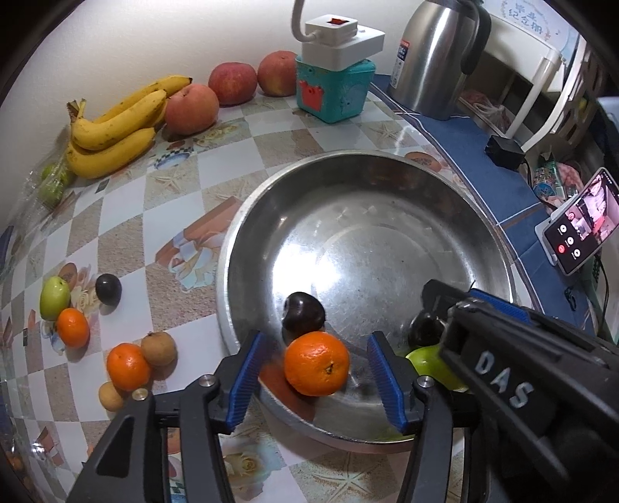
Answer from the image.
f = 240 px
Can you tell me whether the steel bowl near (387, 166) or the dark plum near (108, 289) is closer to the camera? dark plum
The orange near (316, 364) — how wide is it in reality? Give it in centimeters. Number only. 3.8
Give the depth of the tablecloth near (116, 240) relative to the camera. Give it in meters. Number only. 0.179
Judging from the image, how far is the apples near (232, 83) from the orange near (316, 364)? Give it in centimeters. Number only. 35.1
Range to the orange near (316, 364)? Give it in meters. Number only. 0.124
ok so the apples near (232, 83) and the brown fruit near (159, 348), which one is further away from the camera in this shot apples
